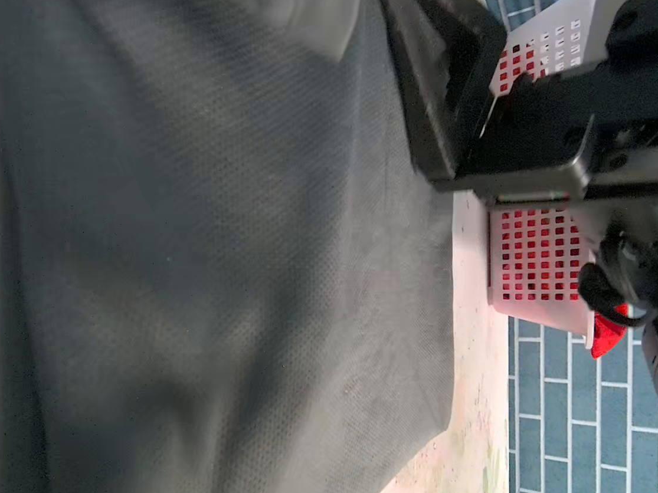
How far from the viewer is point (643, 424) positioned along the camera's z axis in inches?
21.79

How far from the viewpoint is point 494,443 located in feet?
1.651

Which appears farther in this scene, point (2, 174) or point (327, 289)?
point (327, 289)

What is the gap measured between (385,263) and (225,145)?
0.276 ft

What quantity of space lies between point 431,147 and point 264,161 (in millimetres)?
73

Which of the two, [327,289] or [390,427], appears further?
[390,427]

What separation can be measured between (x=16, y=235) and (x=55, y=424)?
1.30 inches

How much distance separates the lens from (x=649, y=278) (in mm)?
153

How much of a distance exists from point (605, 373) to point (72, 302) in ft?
2.437

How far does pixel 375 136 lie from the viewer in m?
0.150

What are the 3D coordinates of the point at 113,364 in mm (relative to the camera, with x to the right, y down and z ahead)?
(-44, 23, 84)

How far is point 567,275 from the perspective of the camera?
39.3 centimetres

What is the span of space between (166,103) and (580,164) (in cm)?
12.2

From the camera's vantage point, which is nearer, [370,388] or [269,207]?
[269,207]

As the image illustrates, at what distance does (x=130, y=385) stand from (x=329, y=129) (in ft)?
0.276

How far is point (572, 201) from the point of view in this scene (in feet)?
0.445

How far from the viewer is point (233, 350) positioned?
0.108m

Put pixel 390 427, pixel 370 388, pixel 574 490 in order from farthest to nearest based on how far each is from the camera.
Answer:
1. pixel 574 490
2. pixel 390 427
3. pixel 370 388

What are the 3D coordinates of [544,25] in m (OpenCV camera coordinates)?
(0.232, -0.215, 0.442)

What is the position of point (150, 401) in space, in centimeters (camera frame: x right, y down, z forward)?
(-4.0, 3.3, 8.9)

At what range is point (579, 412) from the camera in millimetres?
609

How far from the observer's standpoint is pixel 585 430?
0.601 metres

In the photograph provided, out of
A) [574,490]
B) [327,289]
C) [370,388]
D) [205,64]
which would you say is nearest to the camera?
[205,64]
